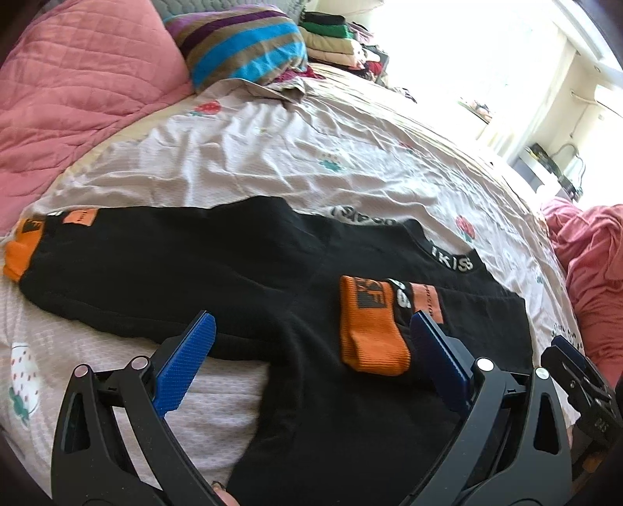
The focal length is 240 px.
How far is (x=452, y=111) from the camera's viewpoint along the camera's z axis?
2.052 meters

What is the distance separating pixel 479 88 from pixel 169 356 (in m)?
3.261

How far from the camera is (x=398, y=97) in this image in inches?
47.69

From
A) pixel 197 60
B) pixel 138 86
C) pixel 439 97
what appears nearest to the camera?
pixel 138 86

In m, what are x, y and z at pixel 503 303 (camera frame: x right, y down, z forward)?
(0.296, 0.085, 0.273)

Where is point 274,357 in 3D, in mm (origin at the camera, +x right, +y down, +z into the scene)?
(-25, 75, 151)

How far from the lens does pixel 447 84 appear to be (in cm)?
190.7

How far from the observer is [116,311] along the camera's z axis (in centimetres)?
13.2

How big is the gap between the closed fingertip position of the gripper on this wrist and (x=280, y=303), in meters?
0.050

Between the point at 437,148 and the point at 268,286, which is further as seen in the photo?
the point at 437,148

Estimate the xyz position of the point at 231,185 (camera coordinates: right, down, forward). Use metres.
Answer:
(-0.094, -0.074, 0.268)

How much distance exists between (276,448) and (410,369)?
0.116 metres

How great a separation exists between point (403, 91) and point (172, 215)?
8.096 ft

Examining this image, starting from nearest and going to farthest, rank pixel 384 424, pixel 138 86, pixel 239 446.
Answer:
pixel 239 446 → pixel 384 424 → pixel 138 86

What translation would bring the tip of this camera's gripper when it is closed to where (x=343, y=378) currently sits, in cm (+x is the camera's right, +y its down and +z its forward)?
(2.4, 5.9, 2.3)

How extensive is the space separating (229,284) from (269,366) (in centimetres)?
6.9

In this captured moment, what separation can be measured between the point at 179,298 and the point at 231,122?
32.1 centimetres

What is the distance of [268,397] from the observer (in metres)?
0.132

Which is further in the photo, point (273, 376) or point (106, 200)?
point (106, 200)

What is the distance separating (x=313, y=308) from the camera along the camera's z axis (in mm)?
186

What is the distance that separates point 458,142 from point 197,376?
132.7cm

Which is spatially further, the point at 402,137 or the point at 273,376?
the point at 402,137

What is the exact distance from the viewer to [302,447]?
0.106m

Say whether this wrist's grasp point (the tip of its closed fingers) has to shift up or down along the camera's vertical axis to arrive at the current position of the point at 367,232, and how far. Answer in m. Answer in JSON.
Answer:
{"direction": "up", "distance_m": 0.054}

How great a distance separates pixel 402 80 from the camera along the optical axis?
201.9cm

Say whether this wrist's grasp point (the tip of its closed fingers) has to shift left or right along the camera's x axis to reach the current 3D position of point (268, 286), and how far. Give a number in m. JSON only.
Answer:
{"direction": "left", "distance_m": 0.033}

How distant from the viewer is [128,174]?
0.219 metres
